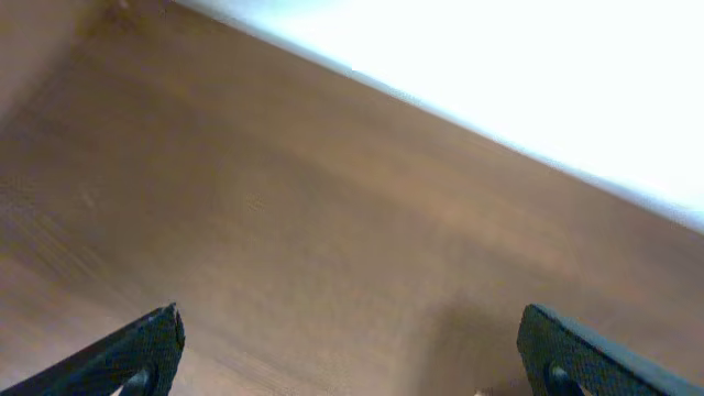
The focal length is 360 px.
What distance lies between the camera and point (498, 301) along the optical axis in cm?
44.3

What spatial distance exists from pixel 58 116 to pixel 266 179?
31.1 centimetres

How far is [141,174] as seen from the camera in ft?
1.557

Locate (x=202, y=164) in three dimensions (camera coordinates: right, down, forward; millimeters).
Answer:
(-204, -47, 482)

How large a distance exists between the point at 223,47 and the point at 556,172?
0.516 metres

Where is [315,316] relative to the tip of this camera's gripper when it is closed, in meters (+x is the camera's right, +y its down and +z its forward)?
(-0.045, 0.108, 0.336)

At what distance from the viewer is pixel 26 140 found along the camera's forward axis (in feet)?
1.584

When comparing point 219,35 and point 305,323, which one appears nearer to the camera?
point 305,323

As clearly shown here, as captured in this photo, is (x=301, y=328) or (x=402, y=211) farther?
(x=402, y=211)

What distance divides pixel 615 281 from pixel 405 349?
11.29 inches

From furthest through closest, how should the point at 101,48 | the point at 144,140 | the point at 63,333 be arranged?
1. the point at 101,48
2. the point at 144,140
3. the point at 63,333

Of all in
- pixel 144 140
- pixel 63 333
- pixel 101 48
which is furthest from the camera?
pixel 101 48

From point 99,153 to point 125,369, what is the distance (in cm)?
51.5

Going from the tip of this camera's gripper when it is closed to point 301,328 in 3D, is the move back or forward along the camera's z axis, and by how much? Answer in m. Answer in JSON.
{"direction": "forward", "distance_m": 0.331}

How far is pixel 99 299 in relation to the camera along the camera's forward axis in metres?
0.428

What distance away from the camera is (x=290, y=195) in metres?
0.473

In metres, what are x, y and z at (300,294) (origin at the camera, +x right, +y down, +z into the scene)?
(-0.065, 0.116, 0.438)

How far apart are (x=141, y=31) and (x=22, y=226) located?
31.9 cm

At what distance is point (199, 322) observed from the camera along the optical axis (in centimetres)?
42.4

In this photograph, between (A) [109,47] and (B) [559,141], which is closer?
(B) [559,141]

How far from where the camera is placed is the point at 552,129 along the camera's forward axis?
0.439 meters

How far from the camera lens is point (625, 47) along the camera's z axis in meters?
0.308

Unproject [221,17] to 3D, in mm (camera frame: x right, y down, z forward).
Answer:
(-203, -280, 545)

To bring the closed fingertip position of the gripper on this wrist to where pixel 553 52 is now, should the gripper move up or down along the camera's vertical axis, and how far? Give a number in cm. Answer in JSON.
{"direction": "up", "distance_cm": 17.7}

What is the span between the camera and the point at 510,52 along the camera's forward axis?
36.8 cm

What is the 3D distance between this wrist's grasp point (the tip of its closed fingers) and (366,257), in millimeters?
361

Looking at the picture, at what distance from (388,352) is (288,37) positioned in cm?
45.4
